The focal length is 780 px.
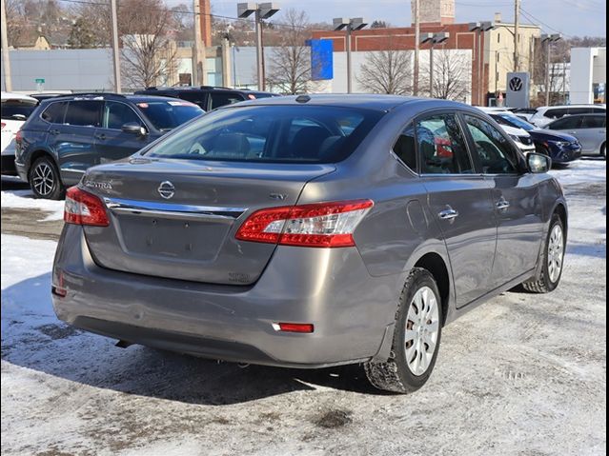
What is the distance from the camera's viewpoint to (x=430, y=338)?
4.59m

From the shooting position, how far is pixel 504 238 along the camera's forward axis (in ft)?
18.2

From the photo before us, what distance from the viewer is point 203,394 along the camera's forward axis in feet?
14.5

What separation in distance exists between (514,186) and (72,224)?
10.6 ft

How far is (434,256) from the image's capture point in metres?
4.61

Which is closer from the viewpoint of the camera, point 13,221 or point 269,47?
point 13,221

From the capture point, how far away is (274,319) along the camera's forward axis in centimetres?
375

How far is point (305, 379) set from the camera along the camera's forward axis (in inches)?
184

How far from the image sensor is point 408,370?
14.2ft

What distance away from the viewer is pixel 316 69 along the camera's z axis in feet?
196

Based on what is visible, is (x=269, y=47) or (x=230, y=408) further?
(x=269, y=47)

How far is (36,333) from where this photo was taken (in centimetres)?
544

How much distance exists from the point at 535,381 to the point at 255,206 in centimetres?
210

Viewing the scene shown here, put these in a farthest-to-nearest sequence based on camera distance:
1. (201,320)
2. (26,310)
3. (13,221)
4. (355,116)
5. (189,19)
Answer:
(189,19)
(13,221)
(26,310)
(355,116)
(201,320)

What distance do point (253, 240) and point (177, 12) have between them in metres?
51.1

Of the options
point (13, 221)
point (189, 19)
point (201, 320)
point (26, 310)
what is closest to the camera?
point (201, 320)

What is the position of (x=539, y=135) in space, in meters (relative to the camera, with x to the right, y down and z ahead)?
(6.55, -2.57, 21.76)

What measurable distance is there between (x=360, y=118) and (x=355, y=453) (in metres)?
1.97

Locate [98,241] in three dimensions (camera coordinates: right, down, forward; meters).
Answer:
(-1.12, 0.07, 4.23)

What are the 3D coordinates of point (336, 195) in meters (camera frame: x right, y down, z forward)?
(0.16, -0.16, 3.89)

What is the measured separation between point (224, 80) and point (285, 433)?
57.1m

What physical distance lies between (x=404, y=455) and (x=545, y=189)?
3446 millimetres

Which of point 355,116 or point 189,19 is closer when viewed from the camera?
point 355,116
